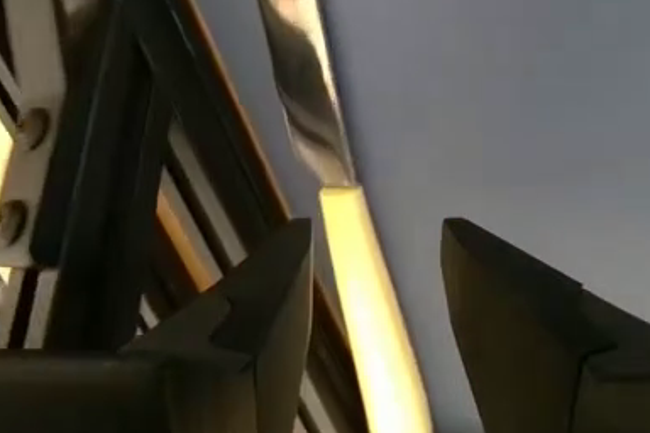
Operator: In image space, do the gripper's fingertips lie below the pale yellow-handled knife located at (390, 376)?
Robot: no
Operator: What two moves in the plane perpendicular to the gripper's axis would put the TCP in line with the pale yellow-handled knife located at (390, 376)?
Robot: 0.01 m right; 0.05 m down
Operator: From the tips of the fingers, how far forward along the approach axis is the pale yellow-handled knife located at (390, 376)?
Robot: roughly 0.02 m
